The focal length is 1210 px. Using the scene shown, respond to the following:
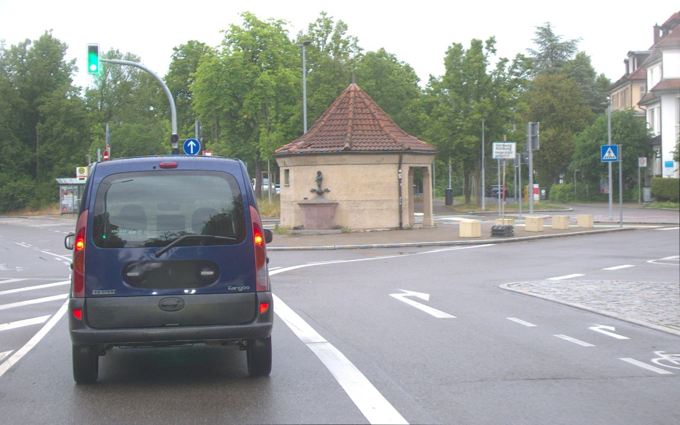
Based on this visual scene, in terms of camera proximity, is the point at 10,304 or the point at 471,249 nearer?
the point at 10,304

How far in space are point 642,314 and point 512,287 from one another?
4750 millimetres

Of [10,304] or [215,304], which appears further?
[10,304]

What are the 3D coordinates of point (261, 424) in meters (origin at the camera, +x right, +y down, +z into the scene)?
(-0.51, 1.44, 8.11)

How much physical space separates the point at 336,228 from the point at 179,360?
96.1 feet

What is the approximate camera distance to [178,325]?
29.6 ft

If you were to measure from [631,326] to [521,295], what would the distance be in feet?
14.3

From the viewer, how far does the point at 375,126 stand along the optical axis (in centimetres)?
3962

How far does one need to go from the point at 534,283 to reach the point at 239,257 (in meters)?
13.0

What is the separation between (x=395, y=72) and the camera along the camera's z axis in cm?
7073

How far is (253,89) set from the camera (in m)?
71.5

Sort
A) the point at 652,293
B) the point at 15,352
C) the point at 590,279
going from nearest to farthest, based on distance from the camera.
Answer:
the point at 15,352, the point at 652,293, the point at 590,279

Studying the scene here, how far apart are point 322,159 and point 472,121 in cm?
2544

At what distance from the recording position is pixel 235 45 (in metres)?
70.1

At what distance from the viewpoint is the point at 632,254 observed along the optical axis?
29889 millimetres

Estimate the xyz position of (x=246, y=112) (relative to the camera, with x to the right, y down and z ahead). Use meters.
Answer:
(-5.57, -5.83, 74.35)

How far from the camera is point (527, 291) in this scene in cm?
1943

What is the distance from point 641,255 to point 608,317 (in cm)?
1509

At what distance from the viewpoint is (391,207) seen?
38813mm

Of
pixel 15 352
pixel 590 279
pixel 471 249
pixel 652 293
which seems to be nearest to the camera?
pixel 15 352

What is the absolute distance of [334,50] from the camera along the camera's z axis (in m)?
75.2

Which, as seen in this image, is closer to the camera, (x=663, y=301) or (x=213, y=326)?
(x=213, y=326)

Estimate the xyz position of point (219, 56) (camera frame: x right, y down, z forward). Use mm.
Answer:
(-6955, -8868, 71501)
